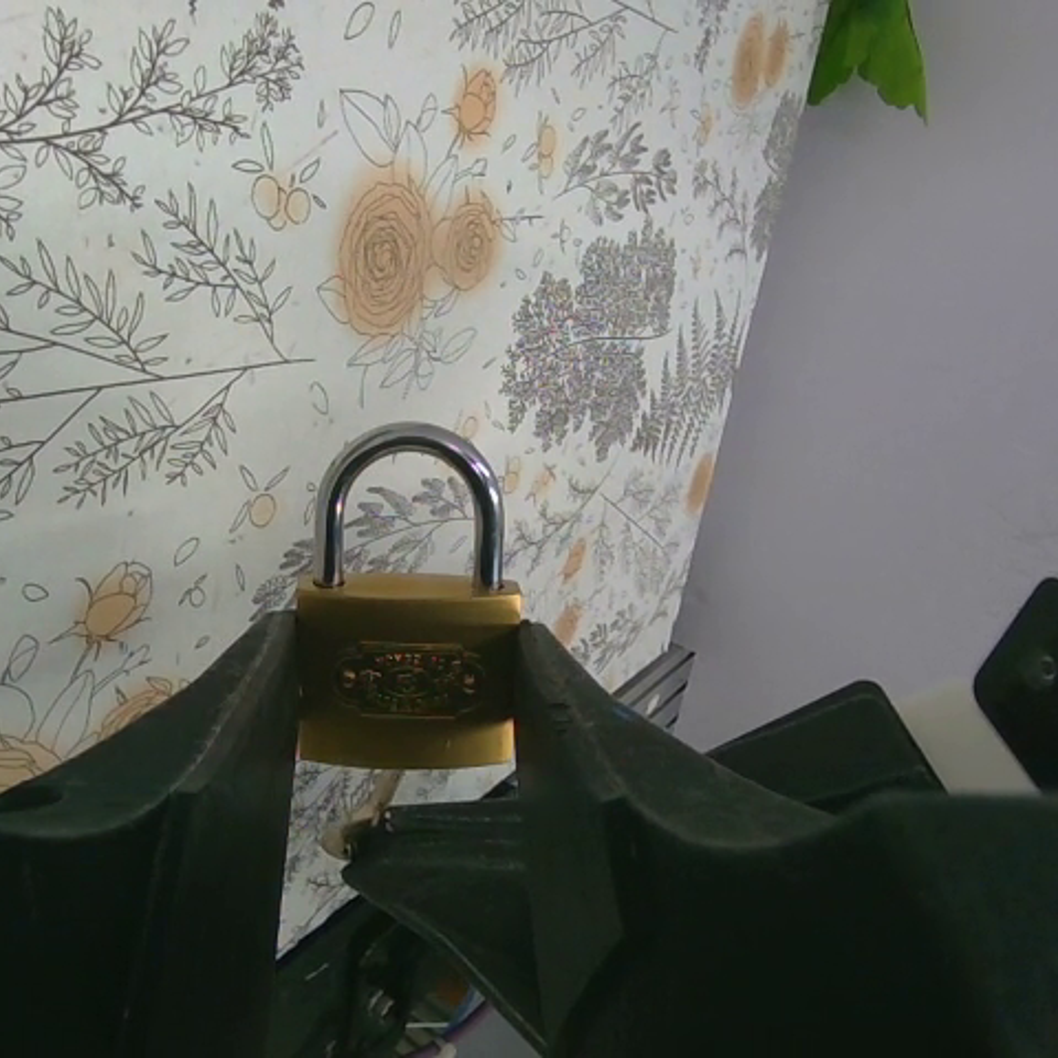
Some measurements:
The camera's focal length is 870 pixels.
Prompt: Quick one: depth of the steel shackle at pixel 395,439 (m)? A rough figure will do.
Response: Approximately 0.13 m.

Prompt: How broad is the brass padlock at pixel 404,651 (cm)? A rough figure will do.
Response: About 4 cm, judging by the image.

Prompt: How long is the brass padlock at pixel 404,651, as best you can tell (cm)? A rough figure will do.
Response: Somewhere around 6 cm.

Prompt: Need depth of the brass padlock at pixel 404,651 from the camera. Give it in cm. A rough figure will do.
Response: Roughly 14 cm from the viewpoint.

